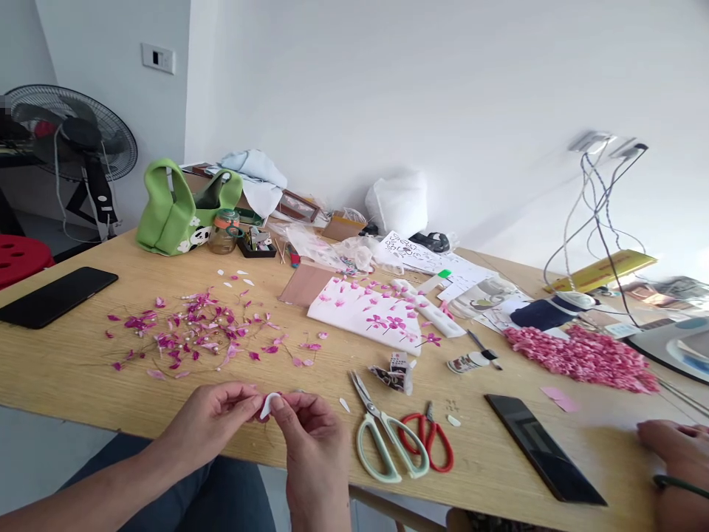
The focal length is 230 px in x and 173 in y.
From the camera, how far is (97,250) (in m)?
0.382

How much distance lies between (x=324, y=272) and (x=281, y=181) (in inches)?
21.96

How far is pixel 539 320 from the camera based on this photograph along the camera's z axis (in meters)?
0.928

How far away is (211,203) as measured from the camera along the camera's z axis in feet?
1.772

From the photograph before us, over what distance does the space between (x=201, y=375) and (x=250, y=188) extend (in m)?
0.652

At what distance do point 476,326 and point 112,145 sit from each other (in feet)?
5.113

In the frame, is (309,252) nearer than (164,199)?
No

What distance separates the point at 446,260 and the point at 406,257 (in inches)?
10.45

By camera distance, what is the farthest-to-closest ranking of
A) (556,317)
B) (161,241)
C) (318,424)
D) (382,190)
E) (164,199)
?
(382,190) → (556,317) → (161,241) → (164,199) → (318,424)

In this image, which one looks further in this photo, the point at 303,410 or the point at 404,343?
the point at 404,343

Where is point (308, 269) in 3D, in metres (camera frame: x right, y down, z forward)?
(-0.091, 0.010, 0.465)

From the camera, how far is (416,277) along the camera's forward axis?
98.5cm

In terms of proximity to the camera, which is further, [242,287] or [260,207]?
[260,207]

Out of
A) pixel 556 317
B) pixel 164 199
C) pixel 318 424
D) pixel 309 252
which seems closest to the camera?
pixel 318 424

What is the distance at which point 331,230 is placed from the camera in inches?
37.54

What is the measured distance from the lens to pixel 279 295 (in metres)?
0.529

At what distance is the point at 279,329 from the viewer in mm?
452

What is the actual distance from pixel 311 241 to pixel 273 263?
0.182 m

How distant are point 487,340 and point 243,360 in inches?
26.85

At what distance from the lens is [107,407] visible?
214mm

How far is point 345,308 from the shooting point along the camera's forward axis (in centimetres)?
54.8

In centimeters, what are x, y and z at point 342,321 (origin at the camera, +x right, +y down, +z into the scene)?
(-3.0, 16.6, 53.7)

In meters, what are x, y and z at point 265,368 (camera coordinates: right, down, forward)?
(-0.146, 0.231, 0.366)
